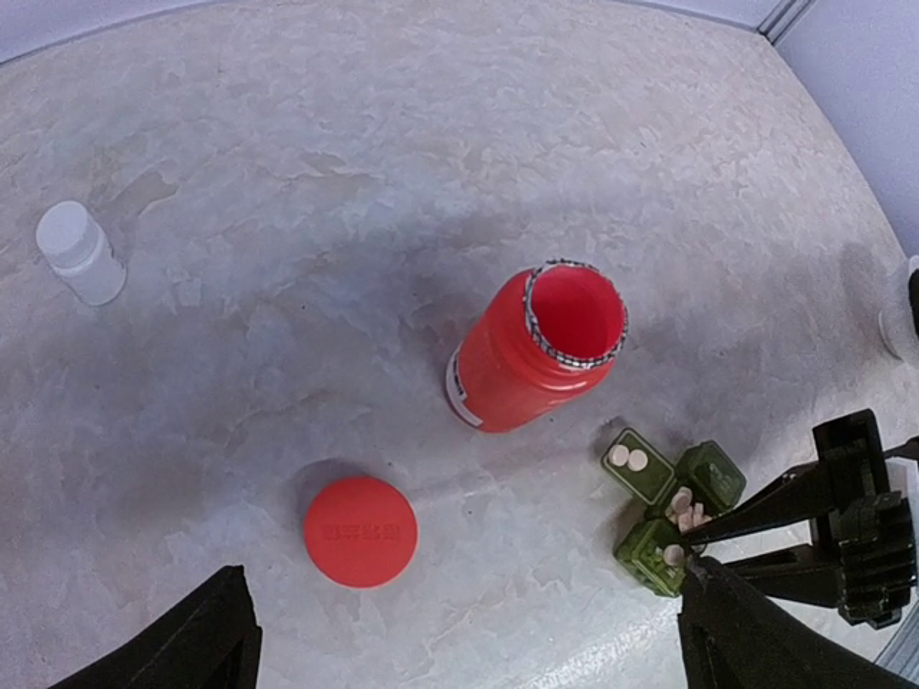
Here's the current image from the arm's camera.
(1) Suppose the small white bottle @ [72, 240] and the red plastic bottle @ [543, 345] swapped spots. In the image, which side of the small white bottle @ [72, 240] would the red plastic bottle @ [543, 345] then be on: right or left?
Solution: Left.
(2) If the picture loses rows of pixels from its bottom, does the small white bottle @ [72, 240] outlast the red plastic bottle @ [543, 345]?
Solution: Yes.
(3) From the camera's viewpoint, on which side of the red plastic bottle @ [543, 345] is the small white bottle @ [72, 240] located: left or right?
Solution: Left.
